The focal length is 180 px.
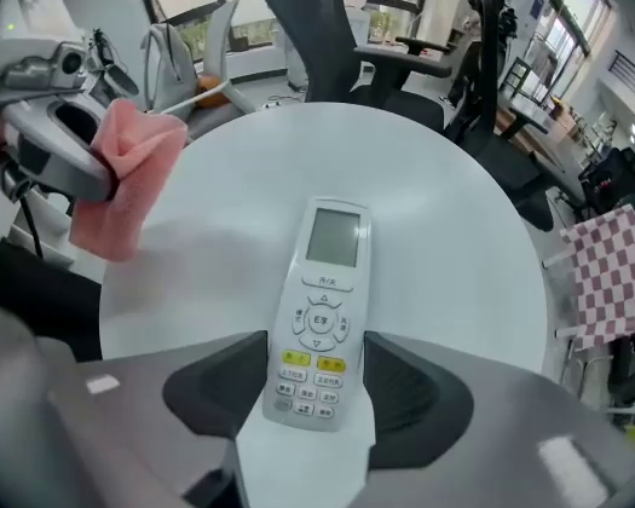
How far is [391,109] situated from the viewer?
0.578 m

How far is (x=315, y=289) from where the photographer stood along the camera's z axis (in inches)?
4.68

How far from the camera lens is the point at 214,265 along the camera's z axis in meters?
0.139

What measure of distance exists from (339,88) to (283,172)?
2.375 ft

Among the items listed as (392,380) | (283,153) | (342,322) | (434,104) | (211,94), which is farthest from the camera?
(434,104)

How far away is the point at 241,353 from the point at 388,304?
102mm

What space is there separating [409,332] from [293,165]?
0.185 metres

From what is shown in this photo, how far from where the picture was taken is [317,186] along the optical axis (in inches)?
6.55

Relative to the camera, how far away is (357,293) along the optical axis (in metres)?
0.121

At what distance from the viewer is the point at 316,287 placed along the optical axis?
0.392 feet

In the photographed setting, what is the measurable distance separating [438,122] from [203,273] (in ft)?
3.144

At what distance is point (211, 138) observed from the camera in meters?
0.200

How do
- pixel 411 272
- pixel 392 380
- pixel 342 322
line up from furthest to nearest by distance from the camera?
pixel 411 272, pixel 342 322, pixel 392 380

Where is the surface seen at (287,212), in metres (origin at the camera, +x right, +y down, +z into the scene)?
(-0.027, -0.037, 0.157)

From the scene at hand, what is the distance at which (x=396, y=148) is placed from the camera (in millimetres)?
188

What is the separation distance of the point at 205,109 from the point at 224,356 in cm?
97.3

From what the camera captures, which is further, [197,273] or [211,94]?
[211,94]

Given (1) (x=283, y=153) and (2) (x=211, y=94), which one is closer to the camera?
(1) (x=283, y=153)

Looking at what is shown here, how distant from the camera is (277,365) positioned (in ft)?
0.351

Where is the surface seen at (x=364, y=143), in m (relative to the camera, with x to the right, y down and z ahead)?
(0.056, -0.130, 0.190)

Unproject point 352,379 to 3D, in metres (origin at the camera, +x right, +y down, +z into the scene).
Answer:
(0.022, 0.081, 0.104)

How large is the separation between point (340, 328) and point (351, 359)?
22mm
